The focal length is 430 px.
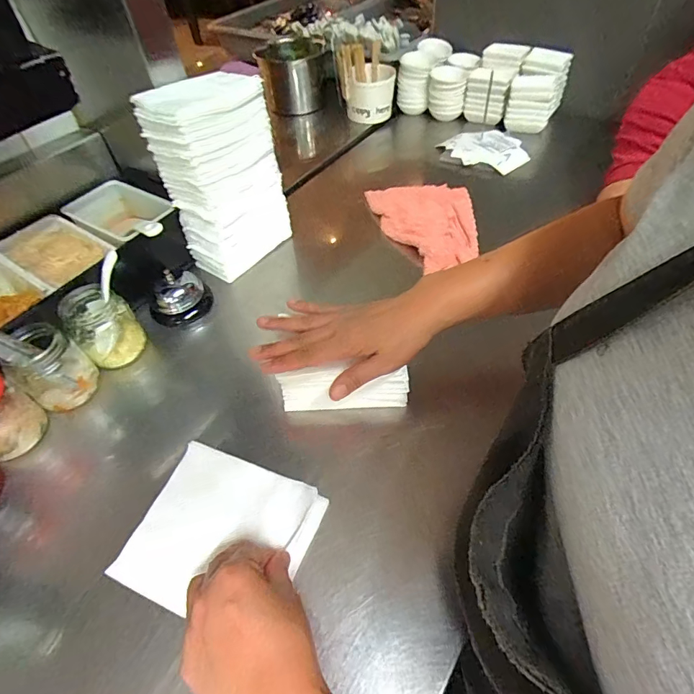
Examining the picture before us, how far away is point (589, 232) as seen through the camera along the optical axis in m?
0.388

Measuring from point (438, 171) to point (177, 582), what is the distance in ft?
2.871

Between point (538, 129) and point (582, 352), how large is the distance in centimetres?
77.6

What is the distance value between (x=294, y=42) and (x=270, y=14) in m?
0.269

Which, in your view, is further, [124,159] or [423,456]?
[124,159]

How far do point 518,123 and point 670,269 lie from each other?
0.760 meters

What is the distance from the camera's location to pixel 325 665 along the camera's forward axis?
0.318 meters

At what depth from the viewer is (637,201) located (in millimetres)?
328

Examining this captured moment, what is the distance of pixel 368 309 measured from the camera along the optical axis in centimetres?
40.9

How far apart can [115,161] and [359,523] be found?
1.924ft

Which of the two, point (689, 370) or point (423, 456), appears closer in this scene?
point (689, 370)

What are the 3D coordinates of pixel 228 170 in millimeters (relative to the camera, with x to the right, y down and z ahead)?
(-144, -213, 520)

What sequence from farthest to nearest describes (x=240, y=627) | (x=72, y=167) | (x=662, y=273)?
(x=72, y=167)
(x=240, y=627)
(x=662, y=273)

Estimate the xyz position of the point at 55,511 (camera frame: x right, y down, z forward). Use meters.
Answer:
(-0.331, 0.187, 0.488)

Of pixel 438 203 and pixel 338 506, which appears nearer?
pixel 338 506

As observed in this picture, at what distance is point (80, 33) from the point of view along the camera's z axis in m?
0.531

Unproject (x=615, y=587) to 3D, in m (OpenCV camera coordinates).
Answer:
(0.101, 0.090, 0.161)

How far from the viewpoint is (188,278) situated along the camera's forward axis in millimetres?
565

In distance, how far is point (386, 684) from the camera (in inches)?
12.27

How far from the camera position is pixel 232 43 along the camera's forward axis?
1086 mm

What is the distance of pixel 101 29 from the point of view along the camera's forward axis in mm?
517

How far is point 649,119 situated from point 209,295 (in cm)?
64.9

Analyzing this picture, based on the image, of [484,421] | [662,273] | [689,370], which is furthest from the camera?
[484,421]
